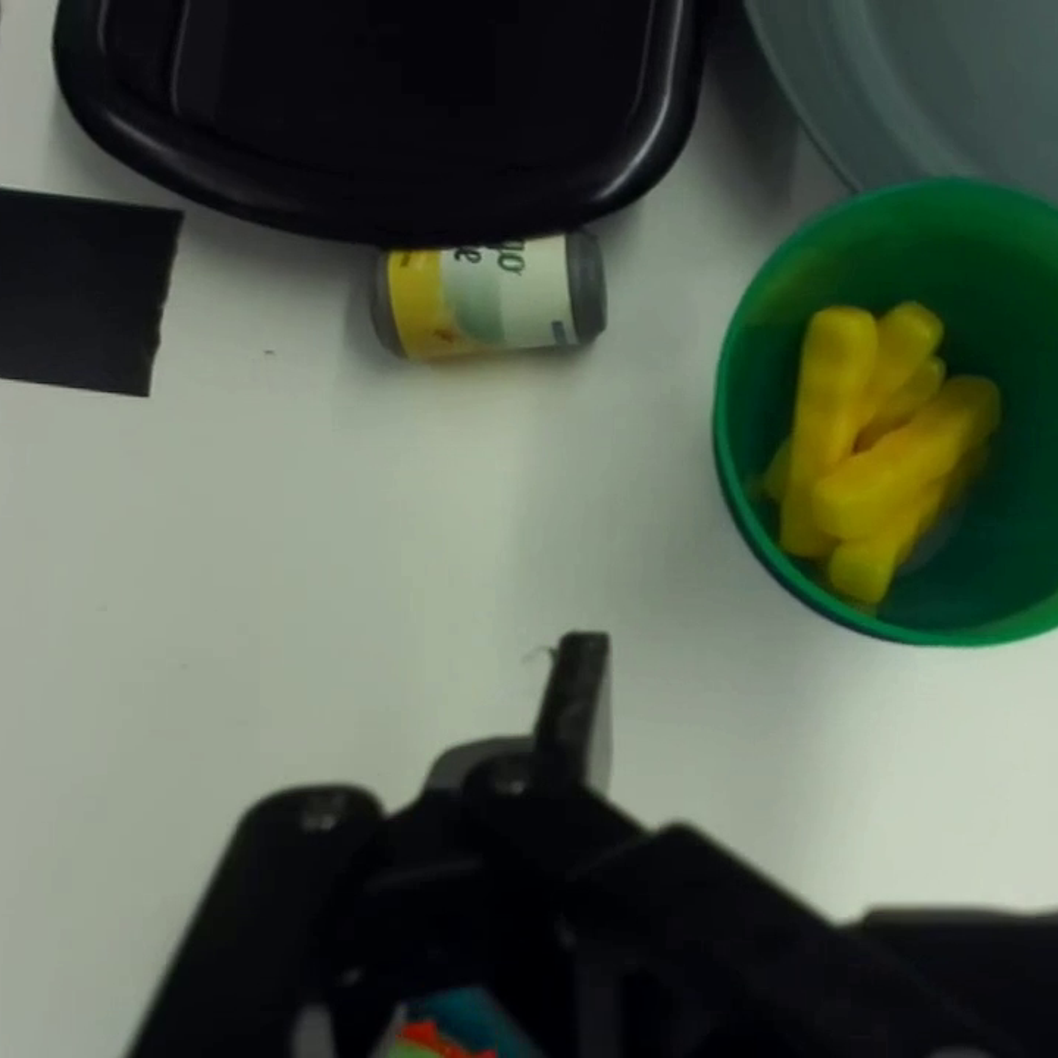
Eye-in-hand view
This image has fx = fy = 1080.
Question: What is the maximum extent of the can in centimetres? Number only.
Answer: 5.4

Question: Estimate how far from the lens the can is. [centimetres] Number only.
Answer: 25.0

Question: Ignore everything else; how wide is the can in centimetres? Number only.
Answer: 2.6

